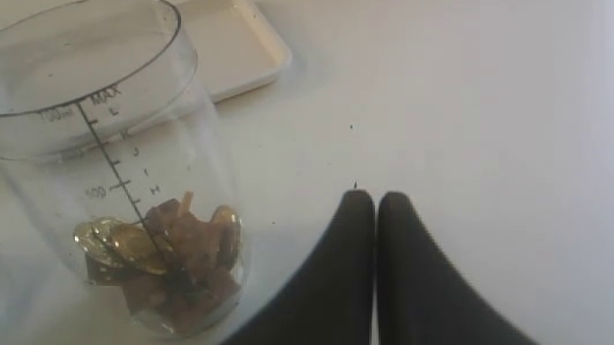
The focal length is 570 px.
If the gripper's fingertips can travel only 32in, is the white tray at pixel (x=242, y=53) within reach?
yes
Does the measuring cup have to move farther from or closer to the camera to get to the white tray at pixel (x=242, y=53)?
farther
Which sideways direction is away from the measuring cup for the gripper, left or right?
right
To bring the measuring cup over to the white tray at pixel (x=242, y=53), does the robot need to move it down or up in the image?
up
